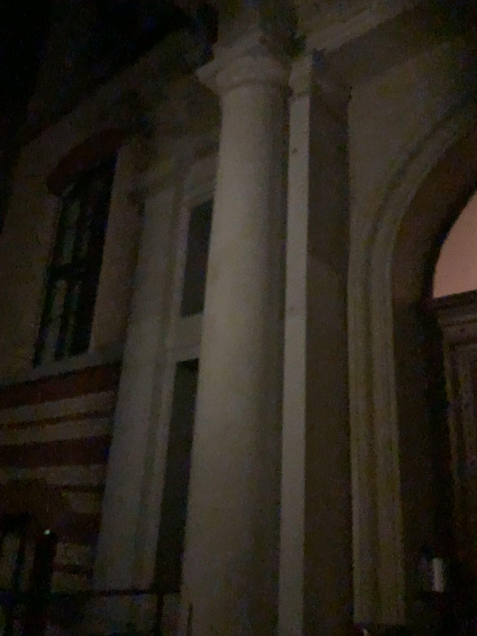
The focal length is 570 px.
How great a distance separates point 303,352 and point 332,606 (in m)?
1.67

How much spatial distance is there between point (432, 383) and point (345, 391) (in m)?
0.71

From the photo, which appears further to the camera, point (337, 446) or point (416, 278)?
point (416, 278)

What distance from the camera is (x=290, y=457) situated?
3757mm

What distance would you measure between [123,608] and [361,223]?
3.19 meters

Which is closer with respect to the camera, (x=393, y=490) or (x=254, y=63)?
(x=393, y=490)

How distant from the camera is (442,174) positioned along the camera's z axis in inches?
176

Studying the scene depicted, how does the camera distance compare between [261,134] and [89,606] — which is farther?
[261,134]

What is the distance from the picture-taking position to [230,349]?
3.90m

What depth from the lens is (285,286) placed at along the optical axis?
420cm

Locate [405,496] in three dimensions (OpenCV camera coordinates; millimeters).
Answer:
(1176, 1251, 3983)

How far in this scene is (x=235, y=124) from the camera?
183 inches

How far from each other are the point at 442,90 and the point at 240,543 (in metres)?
3.69

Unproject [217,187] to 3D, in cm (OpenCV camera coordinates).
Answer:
(-17, -105, 452)

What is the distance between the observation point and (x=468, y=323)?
14.5 feet

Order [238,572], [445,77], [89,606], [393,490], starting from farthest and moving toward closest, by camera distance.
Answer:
[445,77] → [393,490] → [238,572] → [89,606]

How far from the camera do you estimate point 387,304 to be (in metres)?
4.36

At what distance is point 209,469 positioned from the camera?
143 inches

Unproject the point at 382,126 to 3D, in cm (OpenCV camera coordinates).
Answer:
(123, -164, 482)

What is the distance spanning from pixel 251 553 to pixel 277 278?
73.9 inches

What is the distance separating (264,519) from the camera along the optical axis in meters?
3.55

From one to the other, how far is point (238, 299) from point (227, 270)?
0.84 feet

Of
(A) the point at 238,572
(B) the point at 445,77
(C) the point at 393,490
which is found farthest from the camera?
(B) the point at 445,77
